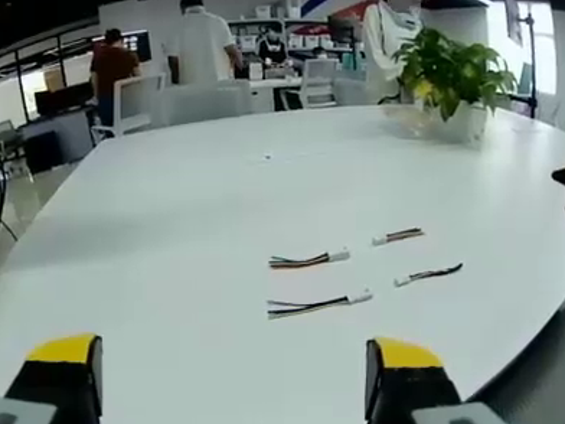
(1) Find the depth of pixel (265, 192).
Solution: ~0.516 m.
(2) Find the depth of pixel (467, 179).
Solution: ~0.538 m.
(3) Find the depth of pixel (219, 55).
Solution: ~2.196 m.
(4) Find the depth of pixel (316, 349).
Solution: ~0.234 m.
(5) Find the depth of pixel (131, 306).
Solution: ~0.274 m.
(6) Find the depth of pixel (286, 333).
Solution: ~0.251 m.
